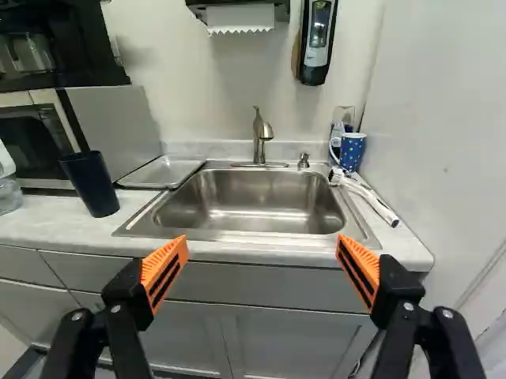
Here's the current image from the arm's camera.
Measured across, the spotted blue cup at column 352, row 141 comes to 80 mm.
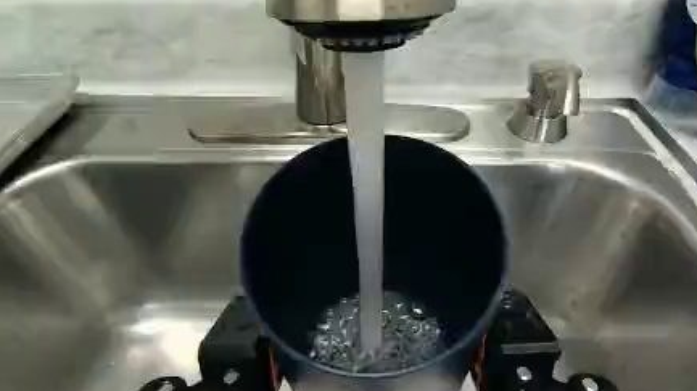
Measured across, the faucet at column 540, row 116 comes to 44 mm.
